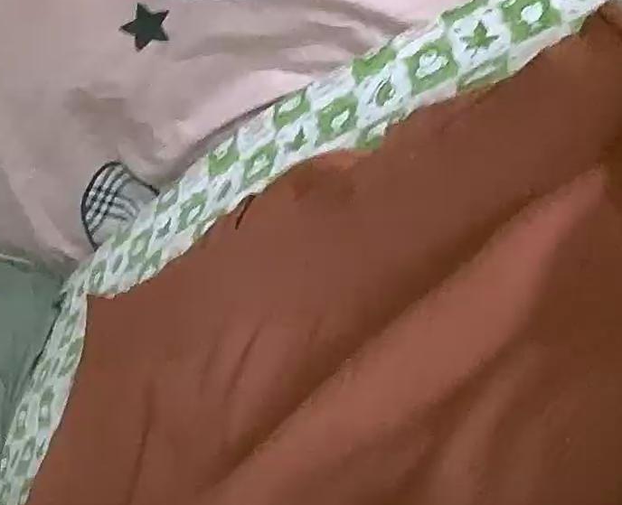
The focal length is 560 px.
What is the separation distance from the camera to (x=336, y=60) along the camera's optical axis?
1.509ft

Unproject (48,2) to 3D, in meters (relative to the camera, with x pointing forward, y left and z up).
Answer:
(0.439, 0.244, 0.244)

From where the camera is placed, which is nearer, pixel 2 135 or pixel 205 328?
pixel 205 328

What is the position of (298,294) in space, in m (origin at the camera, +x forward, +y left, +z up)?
(0.301, 0.007, -0.022)

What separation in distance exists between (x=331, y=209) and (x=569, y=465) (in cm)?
20.0

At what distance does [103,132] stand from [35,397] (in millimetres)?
290

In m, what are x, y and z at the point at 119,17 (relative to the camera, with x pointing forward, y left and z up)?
(0.441, 0.170, 0.213)

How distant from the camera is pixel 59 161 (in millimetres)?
556

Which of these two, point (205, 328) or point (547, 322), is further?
point (205, 328)

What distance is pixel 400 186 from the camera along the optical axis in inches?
11.30

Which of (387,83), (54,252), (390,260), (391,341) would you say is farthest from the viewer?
(54,252)

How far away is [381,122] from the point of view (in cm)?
38.4

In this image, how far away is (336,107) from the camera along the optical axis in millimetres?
431

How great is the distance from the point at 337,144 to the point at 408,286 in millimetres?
179

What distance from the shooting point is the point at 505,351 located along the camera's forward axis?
0.183m

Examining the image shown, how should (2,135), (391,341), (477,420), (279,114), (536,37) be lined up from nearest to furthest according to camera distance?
(477,420), (391,341), (536,37), (279,114), (2,135)

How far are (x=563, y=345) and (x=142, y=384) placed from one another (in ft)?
0.913

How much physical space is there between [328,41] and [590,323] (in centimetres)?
35.7

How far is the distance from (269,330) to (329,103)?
0.215 meters

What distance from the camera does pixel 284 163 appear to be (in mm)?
439

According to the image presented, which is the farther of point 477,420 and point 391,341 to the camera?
point 391,341

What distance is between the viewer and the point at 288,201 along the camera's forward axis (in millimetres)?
341

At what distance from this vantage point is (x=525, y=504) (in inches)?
5.54
